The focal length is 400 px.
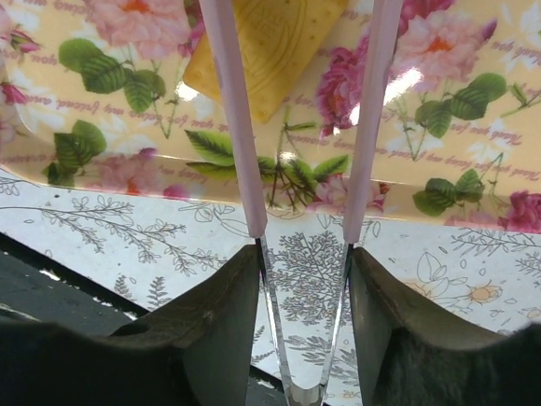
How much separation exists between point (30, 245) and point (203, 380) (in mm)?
181

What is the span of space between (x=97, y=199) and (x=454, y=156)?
16.4 centimetres

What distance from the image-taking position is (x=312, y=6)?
127 millimetres

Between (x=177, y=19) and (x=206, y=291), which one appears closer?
(x=206, y=291)

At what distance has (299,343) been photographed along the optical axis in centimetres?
26.5

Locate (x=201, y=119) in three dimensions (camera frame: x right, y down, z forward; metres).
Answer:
(-0.027, -0.033, 0.164)

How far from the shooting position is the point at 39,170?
0.547 feet

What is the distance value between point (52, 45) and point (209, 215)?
0.09m

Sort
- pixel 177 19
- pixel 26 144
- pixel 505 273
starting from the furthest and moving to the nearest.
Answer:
pixel 505 273, pixel 26 144, pixel 177 19

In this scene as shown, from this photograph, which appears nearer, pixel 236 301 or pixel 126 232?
pixel 236 301

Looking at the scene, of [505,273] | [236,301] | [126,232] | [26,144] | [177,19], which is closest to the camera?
[236,301]

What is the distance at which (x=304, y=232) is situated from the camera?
0.676ft

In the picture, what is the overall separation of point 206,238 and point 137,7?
110 millimetres

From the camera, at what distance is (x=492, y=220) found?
0.18 meters

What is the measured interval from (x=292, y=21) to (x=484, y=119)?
0.09 m

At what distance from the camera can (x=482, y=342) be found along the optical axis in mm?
39

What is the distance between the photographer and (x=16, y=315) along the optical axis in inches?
9.67

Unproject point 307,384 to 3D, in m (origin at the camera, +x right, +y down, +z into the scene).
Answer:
(0.028, 0.134, 0.297)

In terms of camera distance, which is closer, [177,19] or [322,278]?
[177,19]

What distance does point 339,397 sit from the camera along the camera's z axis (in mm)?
310

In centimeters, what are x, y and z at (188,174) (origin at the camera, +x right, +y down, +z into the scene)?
(-3.4, -1.2, 17.5)

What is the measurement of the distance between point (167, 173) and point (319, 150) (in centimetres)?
6.5

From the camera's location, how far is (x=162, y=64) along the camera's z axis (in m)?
0.15
